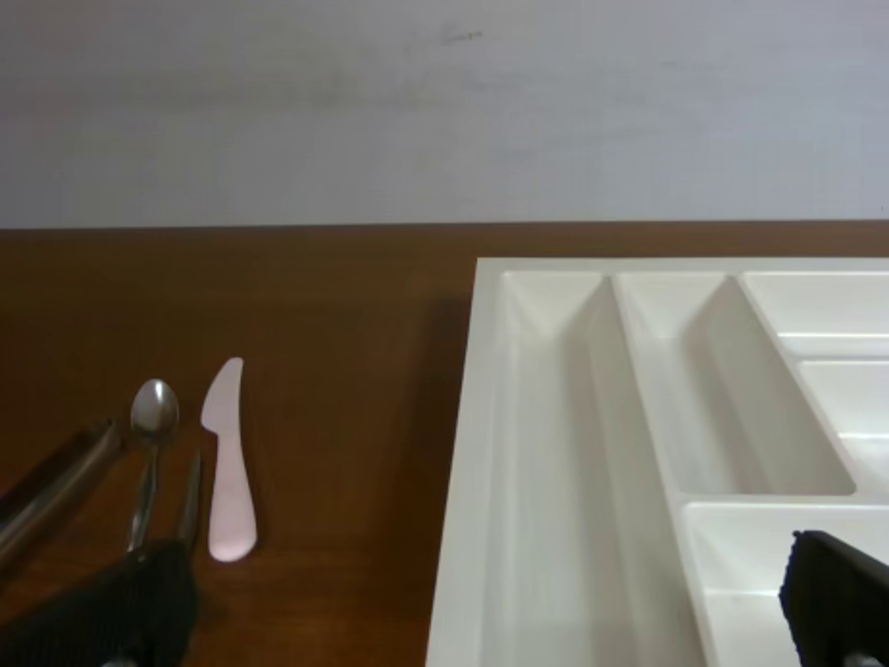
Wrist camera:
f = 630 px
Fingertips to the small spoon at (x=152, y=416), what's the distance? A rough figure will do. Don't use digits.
Thirty-four centimetres.
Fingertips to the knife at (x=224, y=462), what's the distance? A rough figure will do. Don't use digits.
Twenty-nine centimetres.
